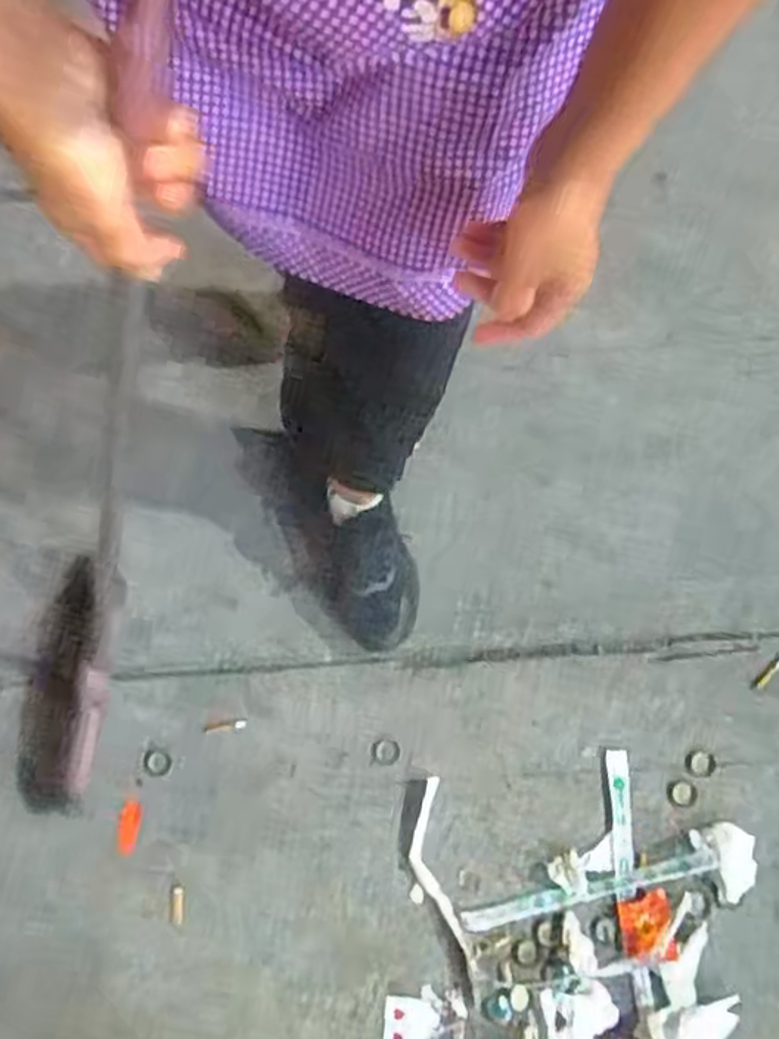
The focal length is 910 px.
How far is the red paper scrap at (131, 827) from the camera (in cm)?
103.8
